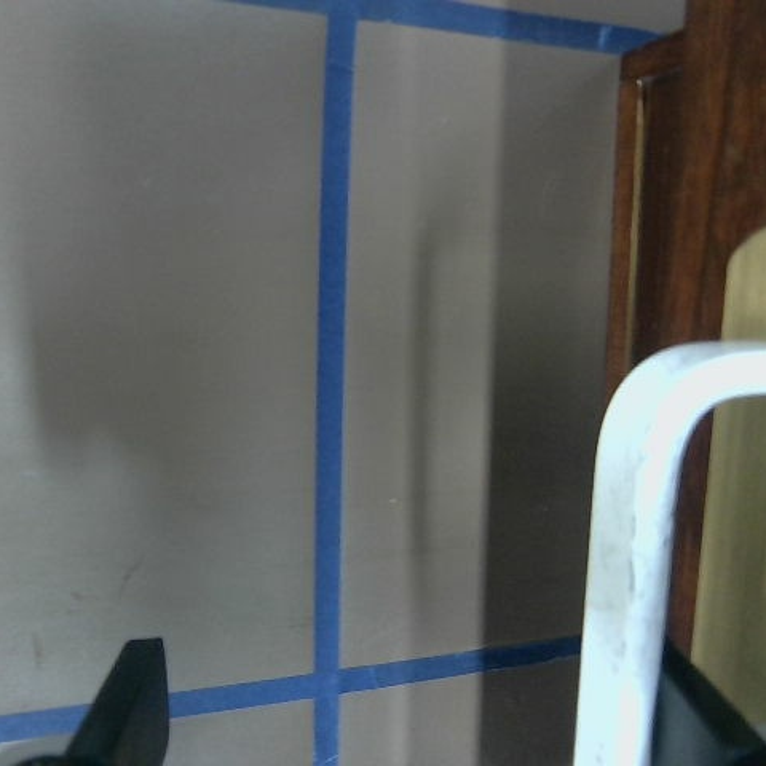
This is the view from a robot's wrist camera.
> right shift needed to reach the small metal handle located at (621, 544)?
yes
